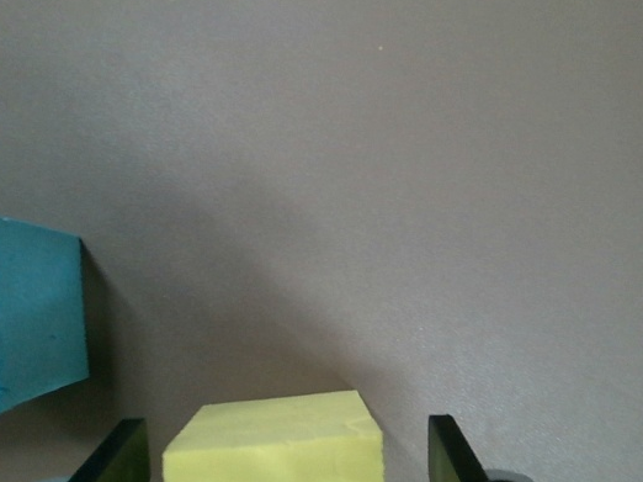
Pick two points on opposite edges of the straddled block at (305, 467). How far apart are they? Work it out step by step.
True size ≈ 6.1 cm
Endpoints: (163, 467), (383, 467)
Size in pixels = 383 - 163 = 220 px
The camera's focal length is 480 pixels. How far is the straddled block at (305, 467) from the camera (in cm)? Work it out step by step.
Distance from the camera = focal length × true size / size in pixels = 480 × 6.1 / 220 = 13.3 cm
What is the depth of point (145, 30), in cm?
20.6
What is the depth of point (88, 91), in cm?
20.3
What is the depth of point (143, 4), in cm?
20.7
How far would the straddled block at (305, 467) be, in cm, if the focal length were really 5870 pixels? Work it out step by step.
Distance from the camera = focal length × true size / size in pixels = 5870 × 6.1 / 220 = 162.8 cm
